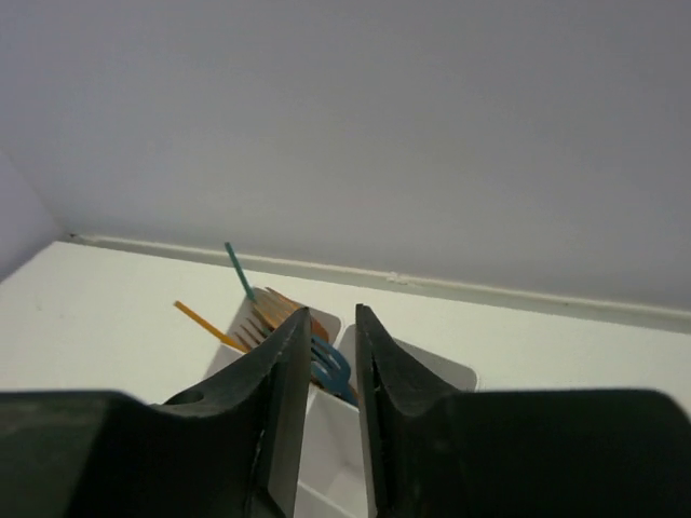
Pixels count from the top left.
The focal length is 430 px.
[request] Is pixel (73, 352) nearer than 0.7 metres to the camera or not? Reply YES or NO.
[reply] YES
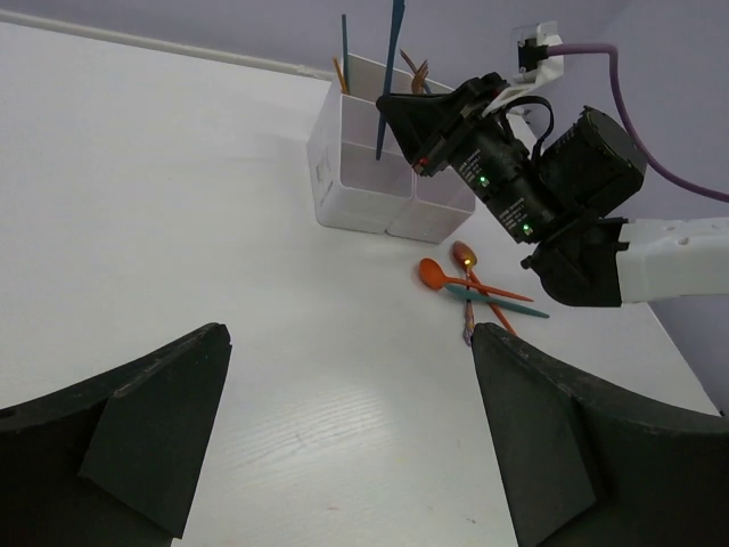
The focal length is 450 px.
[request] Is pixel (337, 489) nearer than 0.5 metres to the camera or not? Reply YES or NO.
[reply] YES
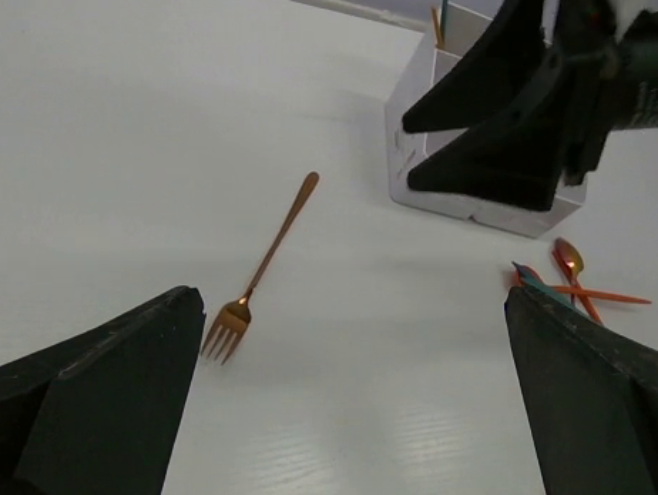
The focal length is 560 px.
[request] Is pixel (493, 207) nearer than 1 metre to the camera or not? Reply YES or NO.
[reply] YES
